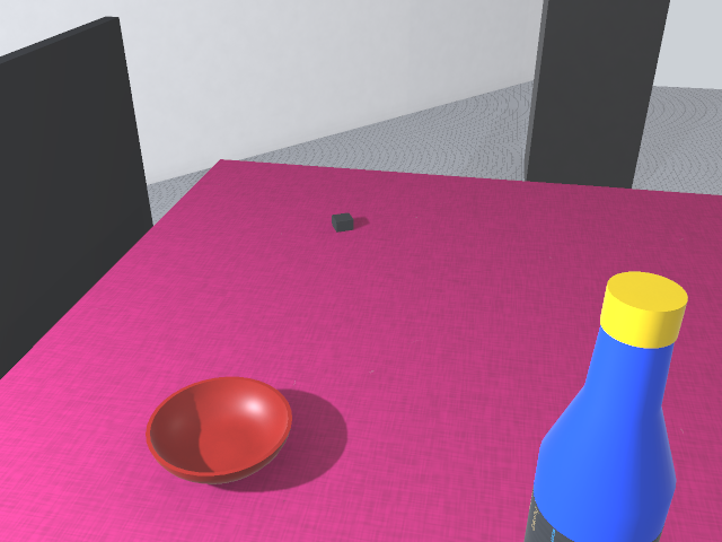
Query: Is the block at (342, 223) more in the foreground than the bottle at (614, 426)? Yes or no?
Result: no
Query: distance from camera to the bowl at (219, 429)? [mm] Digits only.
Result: 539
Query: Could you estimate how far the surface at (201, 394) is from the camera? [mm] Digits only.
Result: 549
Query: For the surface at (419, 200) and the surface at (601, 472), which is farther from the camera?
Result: surface at (419, 200)
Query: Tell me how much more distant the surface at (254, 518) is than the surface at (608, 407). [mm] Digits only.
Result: 177
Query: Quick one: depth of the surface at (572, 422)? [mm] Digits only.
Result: 310
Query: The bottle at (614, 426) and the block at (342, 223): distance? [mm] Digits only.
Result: 561
